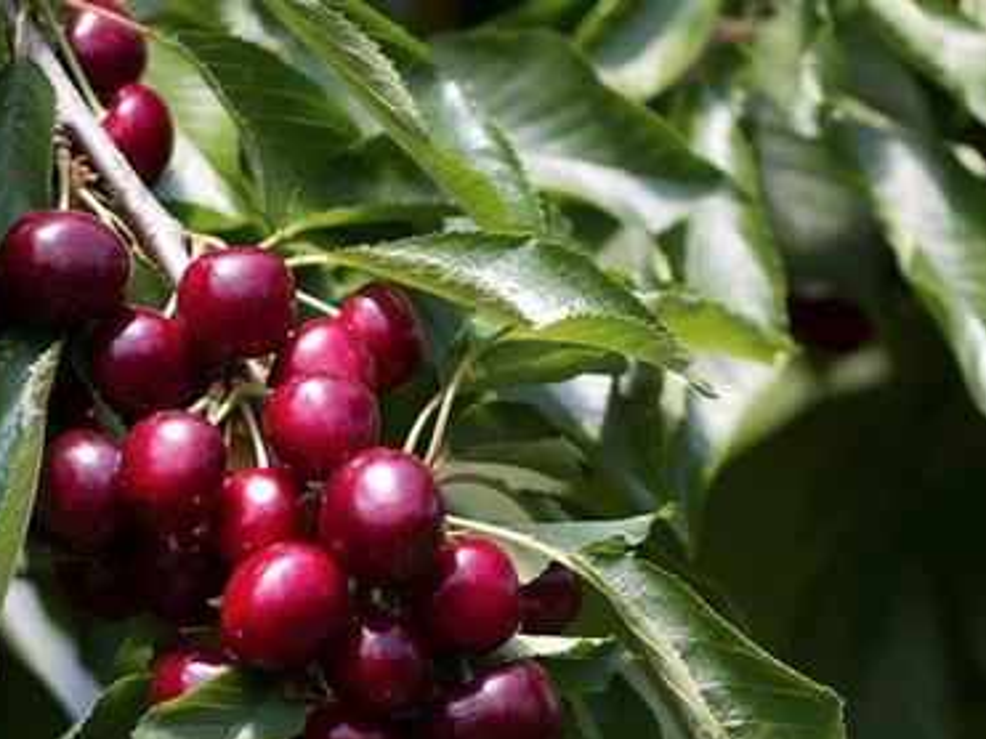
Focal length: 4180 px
farthest of the cherry at [381, 517] and the spot at pixel [293, 195]	the spot at pixel [293, 195]
line length the spot at pixel [721, 684] to the cherry at [381, 517]	2.8 inches
the spot at pixel [702, 259] camera distance	37.6 inches
depth of the spot at pixel [256, 410]	31.1 inches
depth reading for the spot at pixel [721, 684]	29.5 inches
3D distance between the spot at pixel [702, 259] and the spot at pixel [256, 410]	7.8 inches
